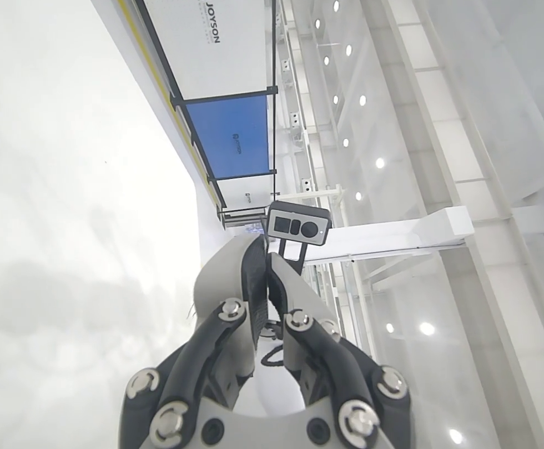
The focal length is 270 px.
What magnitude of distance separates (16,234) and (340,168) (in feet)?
19.391

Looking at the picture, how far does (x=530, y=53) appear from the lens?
2523 mm

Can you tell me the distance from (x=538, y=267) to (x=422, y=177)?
5.738 feet

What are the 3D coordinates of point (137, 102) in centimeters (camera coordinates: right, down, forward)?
(-24.4, -21.8, 47.0)

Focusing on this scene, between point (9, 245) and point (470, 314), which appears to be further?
point (470, 314)

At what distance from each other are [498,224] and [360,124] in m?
3.064

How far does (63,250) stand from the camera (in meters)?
0.245

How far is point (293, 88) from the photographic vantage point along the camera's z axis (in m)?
6.036

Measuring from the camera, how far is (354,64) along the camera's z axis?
497.4 centimetres

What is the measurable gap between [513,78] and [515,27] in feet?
1.557

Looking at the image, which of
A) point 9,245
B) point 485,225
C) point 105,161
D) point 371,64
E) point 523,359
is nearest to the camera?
point 9,245

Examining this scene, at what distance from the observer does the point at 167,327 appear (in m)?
0.459

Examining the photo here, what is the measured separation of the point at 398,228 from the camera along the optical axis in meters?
3.125

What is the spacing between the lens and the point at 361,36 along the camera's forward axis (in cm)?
473.1

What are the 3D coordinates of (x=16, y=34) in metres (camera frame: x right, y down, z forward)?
(-0.229, -0.171, 0.230)

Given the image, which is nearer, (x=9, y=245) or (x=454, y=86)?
(x=9, y=245)

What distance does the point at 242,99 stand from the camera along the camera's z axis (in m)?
2.425

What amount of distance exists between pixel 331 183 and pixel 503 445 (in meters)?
4.808

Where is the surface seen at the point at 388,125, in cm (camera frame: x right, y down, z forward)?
(184.6, -155.7, 425.4)

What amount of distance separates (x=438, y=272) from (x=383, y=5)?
4.230 m

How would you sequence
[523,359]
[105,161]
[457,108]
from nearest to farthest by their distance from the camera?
[105,161] < [523,359] < [457,108]

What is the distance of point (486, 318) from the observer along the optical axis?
265.7 cm

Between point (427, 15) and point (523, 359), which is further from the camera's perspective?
point (427, 15)
